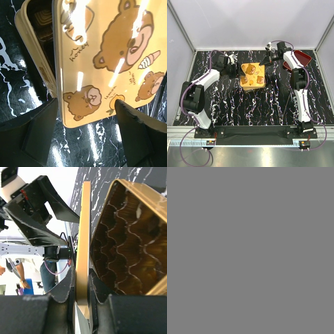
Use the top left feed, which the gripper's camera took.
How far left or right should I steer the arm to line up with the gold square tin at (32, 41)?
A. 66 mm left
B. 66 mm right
A. 66 mm left

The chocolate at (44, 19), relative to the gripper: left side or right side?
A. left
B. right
A. left

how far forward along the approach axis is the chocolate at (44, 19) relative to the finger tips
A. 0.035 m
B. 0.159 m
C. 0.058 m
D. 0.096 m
D. 0.096 m

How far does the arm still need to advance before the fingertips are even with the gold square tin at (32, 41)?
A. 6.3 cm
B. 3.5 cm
A. 6.3 cm

